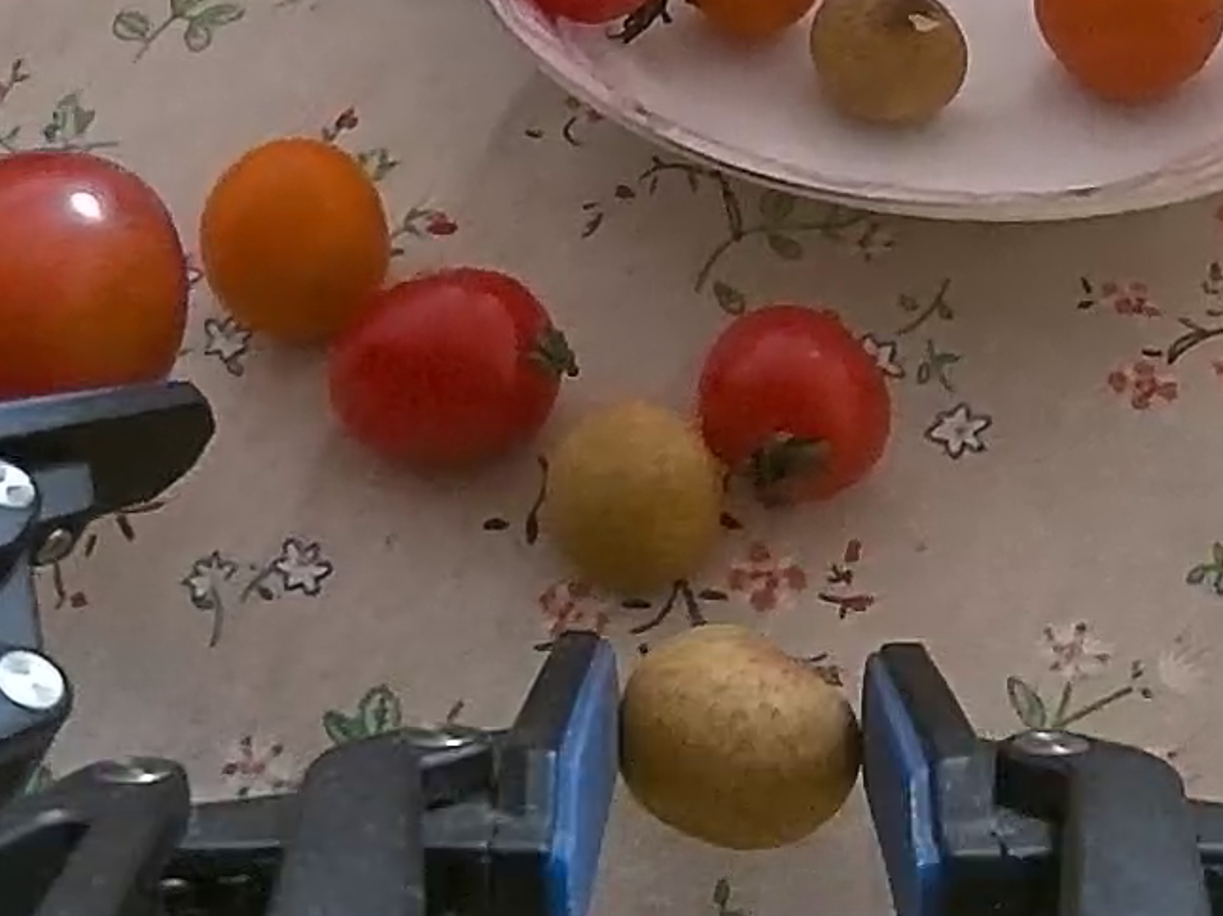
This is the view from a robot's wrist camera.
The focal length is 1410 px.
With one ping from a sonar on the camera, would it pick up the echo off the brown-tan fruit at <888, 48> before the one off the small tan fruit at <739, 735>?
no

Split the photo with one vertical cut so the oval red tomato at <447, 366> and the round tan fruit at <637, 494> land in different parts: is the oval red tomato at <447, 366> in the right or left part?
left

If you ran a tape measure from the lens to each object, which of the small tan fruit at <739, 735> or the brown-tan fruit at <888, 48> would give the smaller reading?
the small tan fruit

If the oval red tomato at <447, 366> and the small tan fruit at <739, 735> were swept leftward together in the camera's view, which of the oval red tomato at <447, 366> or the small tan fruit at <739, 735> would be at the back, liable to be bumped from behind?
the small tan fruit

